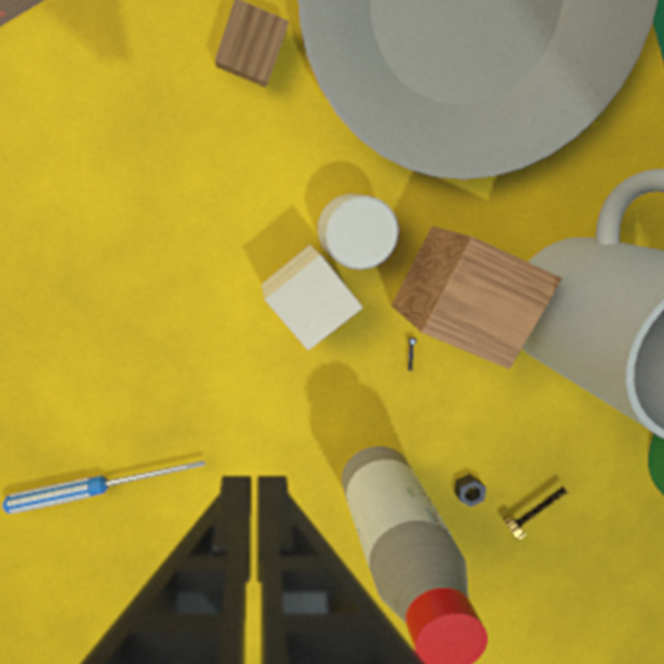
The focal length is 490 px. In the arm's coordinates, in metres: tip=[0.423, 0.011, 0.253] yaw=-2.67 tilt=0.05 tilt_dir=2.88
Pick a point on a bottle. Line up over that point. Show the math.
Bottle: at (414, 559)
Going straight down, the gripper lands at: (244, 292)
Offset right in the image ≈ 0.075 m
Offset up in the image ≈ -0.103 m
Image right, in the arm's axes = (cos(yaw), sin(yaw)) = (cos(-2.67), sin(-2.67)) = (-0.891, -0.454)
Image up, in the arm's axes = (-sin(yaw), cos(yaw)) = (0.454, -0.891)
Move = offset right × image right + offset up × image up = 0.075 × (-0.891, -0.454) + (-0.103) × (0.454, -0.891) = (-0.114, 0.058) m
Target = tip + move = (0.423, 0.011) + (-0.114, 0.058) = (0.309, 0.069) m
Distance to move = √((-0.114)² + 0.058²) = 0.128 m
Already lined up (within 0.02 m)? 0.128 ≥ 0.02, so no
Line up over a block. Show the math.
Block: at (309, 298)
Going straight down, the gripper lands at: (244, 292)
Offset right in the image ≈ 0.031 m
Offset up in the image ≈ 0.006 m
Image right, in the arm's axes = (cos(yaw), sin(yaw)) = (cos(-2.67), sin(-2.67)) = (-0.891, -0.454)
Image up, in the arm's axes = (-sin(yaw), cos(yaw)) = (0.454, -0.891)
Move = offset right × image right + offset up × image up = 0.031 × (-0.891, -0.454) + 0.006 × (0.454, -0.891) = (-0.025, -0.019) m
Target = tip + move = (0.423, 0.011) + (-0.025, -0.019) = (0.398, -0.008) m
Distance to move = √((-0.025)² + (-0.019)²) = 0.031 m
Already lined up (within 0.02 m)? 0.031 ≥ 0.02, so no
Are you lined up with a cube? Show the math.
Cube: at (474, 296)
Going straight down, the gripper lands at: (244, 292)
Offset right in the image ≈ 0.107 m
Offset up in the image ≈ 0.009 m
Image right, in the arm's axes = (cos(yaw), sin(yaw)) = (cos(-2.67), sin(-2.67)) = (-0.891, -0.454)
Image up, in the arm's axes = (-sin(yaw), cos(yaw)) = (0.454, -0.891)
Move = offset right × image right + offset up × image up = 0.107 × (-0.891, -0.454) + 0.009 × (0.454, -0.891) = (-0.091, -0.057) m
Target = tip + move = (0.423, 0.011) + (-0.091, -0.057) = (0.332, -0.046) m
Distance to move = √((-0.091)² + (-0.057)²) = 0.107 m
Lined up (within 0.02 m)? 0.107 ≥ 0.02, so no
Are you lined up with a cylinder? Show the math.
Cylinder: at (358, 231)
Going straight down, the gripper lands at: (244, 292)
Offset right in the image ≈ 0.056 m
Offset up in the image ≈ 0.038 m
Image right, in the arm's axes = (cos(yaw), sin(yaw)) = (cos(-2.67), sin(-2.67)) = (-0.891, -0.454)
Image up, in the arm's axes = (-sin(yaw), cos(yaw)) = (0.454, -0.891)
Move = offset right × image right + offset up × image up = 0.056 × (-0.891, -0.454) + 0.038 × (0.454, -0.891) = (-0.033, -0.059) m
Target = tip + move = (0.423, 0.011) + (-0.033, -0.059) = (0.390, -0.048) m
Distance to move = √((-0.033)² + (-0.059)²) = 0.068 m
Lined up (within 0.02 m)? 0.068 ≥ 0.02, so no
